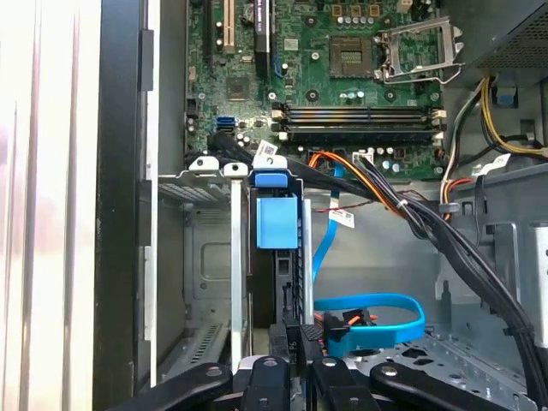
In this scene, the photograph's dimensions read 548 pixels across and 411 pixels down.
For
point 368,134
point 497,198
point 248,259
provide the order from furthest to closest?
point 368,134 > point 497,198 > point 248,259

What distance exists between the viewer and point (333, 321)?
168mm

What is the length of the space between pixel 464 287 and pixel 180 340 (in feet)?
0.78

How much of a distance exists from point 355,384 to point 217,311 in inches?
9.29

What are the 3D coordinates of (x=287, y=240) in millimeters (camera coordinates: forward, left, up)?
(174, -7, -15)

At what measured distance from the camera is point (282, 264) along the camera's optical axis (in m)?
0.18

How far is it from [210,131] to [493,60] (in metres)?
0.25

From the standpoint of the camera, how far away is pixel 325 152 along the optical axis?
0.29 metres

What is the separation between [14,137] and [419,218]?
386 millimetres

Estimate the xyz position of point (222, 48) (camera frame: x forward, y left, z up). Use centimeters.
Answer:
(32.0, 4.8, 15.4)

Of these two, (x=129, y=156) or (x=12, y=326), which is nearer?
(x=129, y=156)

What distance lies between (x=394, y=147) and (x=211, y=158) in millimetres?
206

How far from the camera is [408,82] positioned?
32.5 centimetres

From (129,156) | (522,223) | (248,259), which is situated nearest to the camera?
(129,156)

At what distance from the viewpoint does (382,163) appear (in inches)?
12.37

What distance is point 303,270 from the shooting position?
0.18m

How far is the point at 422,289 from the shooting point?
331mm

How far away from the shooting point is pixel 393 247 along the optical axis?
1.100 ft

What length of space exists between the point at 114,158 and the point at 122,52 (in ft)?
0.17

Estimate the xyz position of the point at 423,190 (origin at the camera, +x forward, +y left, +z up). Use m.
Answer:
(0.329, -0.147, 0.020)

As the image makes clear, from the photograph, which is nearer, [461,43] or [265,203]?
[265,203]

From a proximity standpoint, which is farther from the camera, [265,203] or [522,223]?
[522,223]

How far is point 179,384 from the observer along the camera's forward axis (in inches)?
3.95
